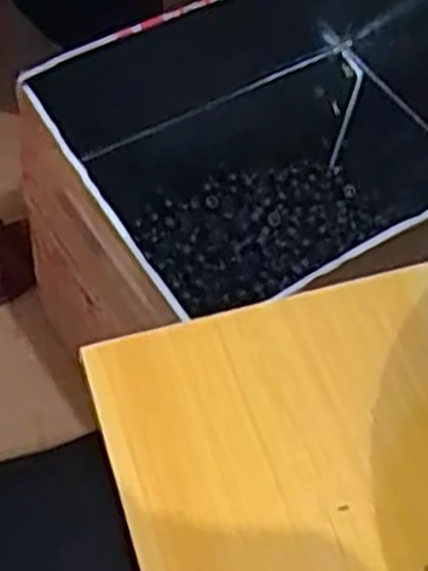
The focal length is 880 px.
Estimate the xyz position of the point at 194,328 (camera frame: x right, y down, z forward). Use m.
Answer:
(-0.010, 0.020, 0.415)

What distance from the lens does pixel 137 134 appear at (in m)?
0.829

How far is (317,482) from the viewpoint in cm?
39.0

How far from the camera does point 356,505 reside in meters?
0.386

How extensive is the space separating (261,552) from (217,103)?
574 millimetres

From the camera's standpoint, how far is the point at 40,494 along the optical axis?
42.7 cm

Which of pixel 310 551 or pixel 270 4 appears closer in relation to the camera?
pixel 310 551

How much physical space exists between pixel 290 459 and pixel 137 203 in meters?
0.568

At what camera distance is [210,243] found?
911 millimetres

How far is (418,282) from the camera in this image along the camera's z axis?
44.5cm

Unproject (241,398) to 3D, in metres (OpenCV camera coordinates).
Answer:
(0.012, 0.051, 0.403)

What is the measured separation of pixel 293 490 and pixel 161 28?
0.453 m

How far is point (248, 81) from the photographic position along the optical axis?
2.849ft

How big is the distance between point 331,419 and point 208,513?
0.070 metres

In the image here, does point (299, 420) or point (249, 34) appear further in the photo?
point (249, 34)

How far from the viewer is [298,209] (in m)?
0.971

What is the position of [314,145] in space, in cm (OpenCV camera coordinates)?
(11.7, -16.3, 102.7)

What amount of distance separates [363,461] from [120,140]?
0.493 m

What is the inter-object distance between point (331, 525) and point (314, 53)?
0.622m

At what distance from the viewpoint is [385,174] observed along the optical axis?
105.1cm
